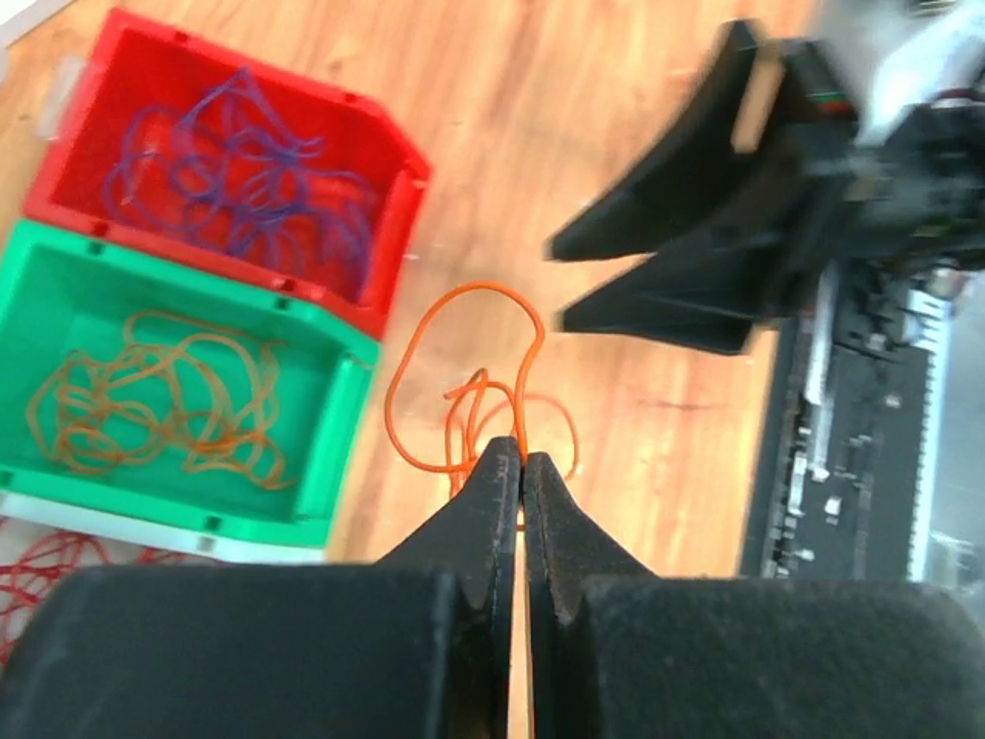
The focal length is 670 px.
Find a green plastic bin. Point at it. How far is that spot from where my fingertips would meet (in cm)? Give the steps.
Where the fingertips would meet: pixel (521, 459), depth ≈ 14.9 cm
Green plastic bin: pixel (74, 284), depth ≈ 35.2 cm
Ahead = object depth - fingertip depth = 35.2 - 14.9 = 20.3 cm
Right of the fingertips ≈ -24.0 cm
Down from the fingertips ≈ -6.8 cm
Total distance = √(ahead² + right² + down²) = √(20.3² + (-24.0)² + (-6.8)²) = 32.2 cm
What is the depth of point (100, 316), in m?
0.377
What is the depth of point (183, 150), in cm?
39.9
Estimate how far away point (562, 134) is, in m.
0.488
